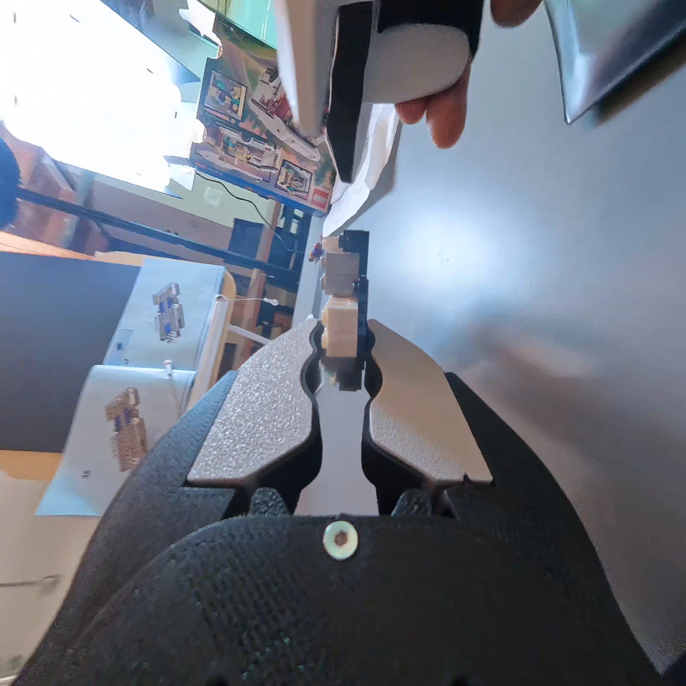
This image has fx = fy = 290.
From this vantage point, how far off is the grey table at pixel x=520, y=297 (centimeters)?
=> Approximately 16.0 cm.
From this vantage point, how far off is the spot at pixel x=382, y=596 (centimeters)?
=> Approximately 4.3 cm.
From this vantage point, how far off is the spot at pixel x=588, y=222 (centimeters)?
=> Approximately 13.6 cm.
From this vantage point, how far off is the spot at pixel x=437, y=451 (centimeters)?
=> Approximately 7.0 cm.
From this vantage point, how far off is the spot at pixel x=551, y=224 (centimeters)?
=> Approximately 15.2 cm.
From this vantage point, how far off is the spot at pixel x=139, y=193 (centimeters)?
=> Approximately 393.4 cm.
